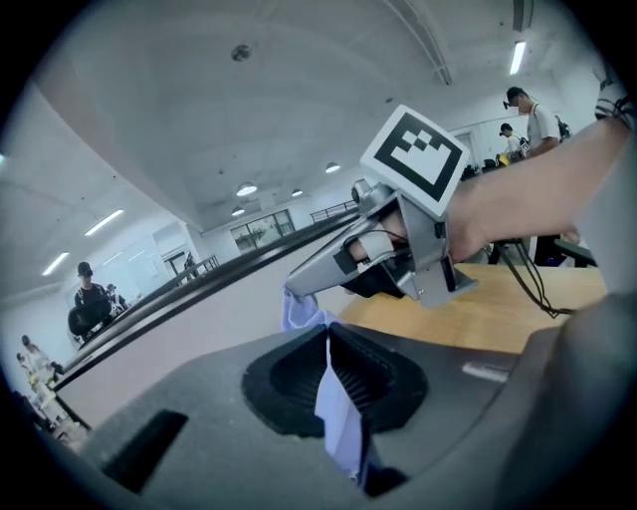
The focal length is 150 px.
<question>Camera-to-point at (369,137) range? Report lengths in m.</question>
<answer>4.34 meters.</answer>
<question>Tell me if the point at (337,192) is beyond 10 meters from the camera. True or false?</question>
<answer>False.</answer>
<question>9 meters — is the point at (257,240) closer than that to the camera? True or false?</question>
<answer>True.</answer>
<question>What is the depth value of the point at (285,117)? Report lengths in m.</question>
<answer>2.86 meters.</answer>
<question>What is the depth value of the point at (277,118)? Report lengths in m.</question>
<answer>2.80 meters.</answer>
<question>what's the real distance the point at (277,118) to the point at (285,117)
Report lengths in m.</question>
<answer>0.20 meters.</answer>
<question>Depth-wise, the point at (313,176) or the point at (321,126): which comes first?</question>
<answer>The point at (321,126).</answer>
